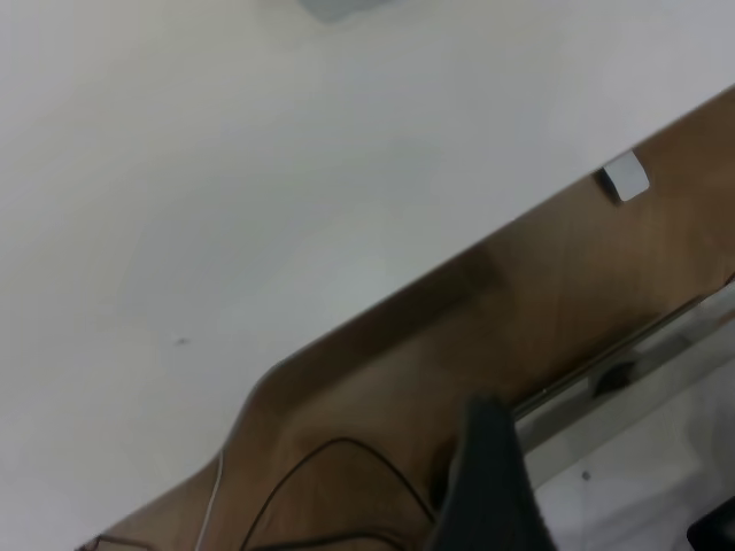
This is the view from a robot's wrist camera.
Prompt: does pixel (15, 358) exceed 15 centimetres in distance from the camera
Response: Yes.

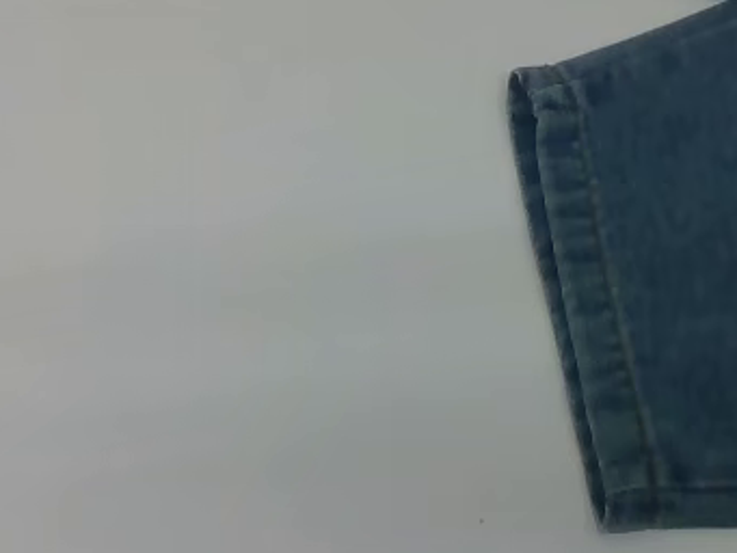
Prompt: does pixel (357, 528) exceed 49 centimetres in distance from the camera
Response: No.

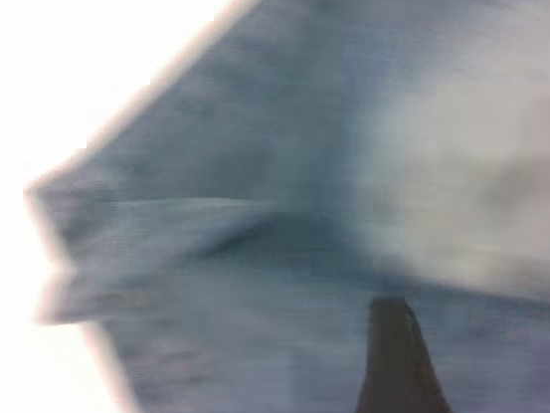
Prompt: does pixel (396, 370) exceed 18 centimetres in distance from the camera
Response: No.

